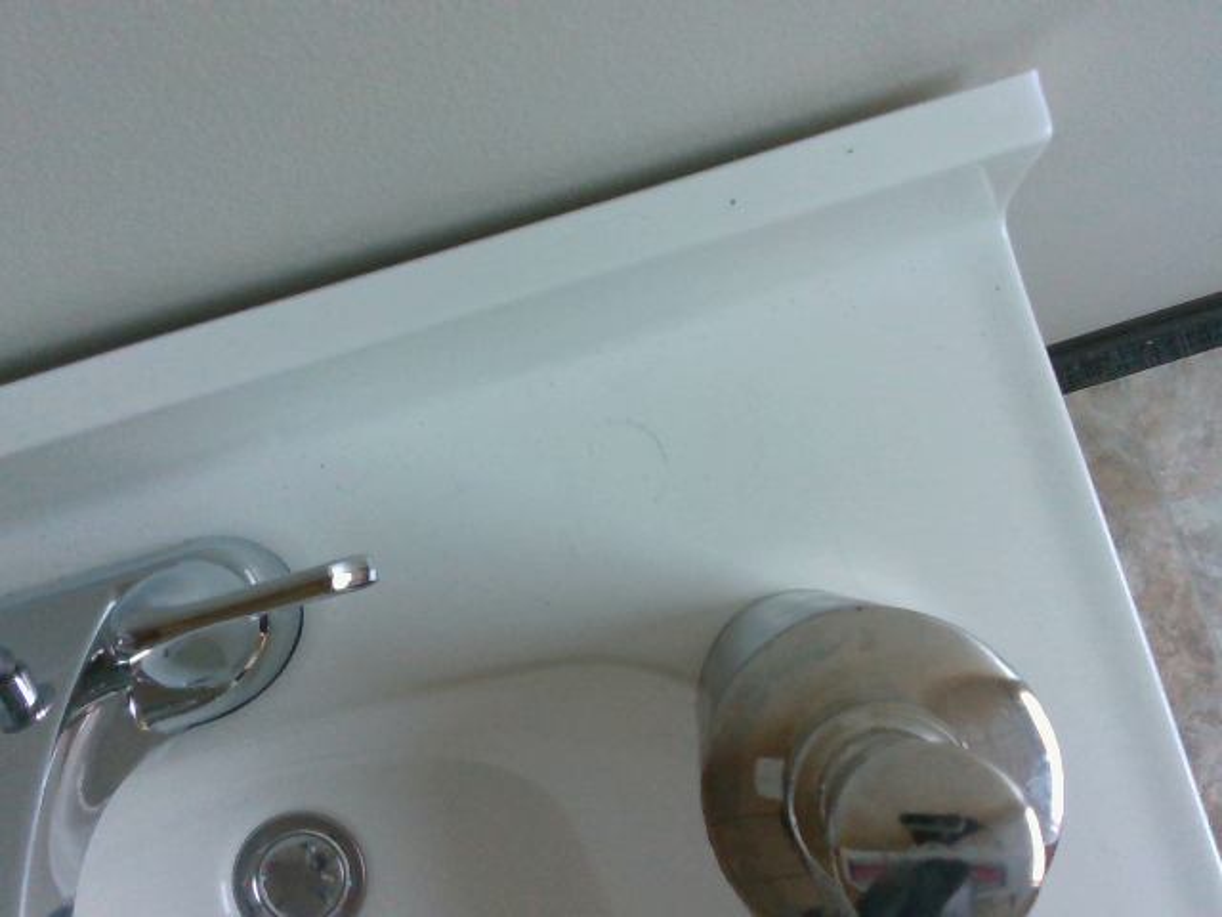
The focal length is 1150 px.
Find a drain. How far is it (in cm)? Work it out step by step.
Pixel: (298, 868)
Opposite edges: (235, 864), (361, 864)
Span in pixels = 361 − 235 = 126 px
Actual span ≈ 3.6 cm
Distance = focal length × actual span / span in pixels = 1150 × 3.6 / 126 = 32.9 cm
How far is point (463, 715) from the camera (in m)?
0.333
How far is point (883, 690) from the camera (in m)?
0.192
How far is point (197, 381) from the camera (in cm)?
28.4
